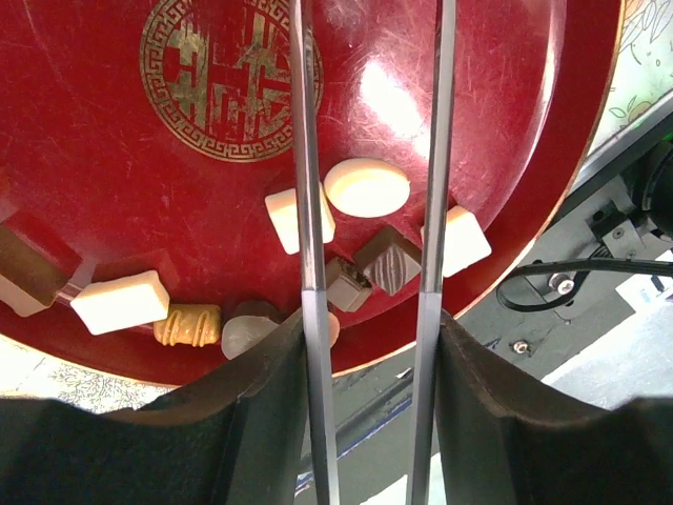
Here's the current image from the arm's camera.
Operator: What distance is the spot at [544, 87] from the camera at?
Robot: Around 197 mm.
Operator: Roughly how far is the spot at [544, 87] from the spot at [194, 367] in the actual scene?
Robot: Around 218 mm.
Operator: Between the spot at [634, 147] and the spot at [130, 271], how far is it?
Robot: Around 258 mm.
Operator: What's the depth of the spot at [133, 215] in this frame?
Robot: Around 212 mm.
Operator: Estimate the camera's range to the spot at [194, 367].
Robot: Around 239 mm.
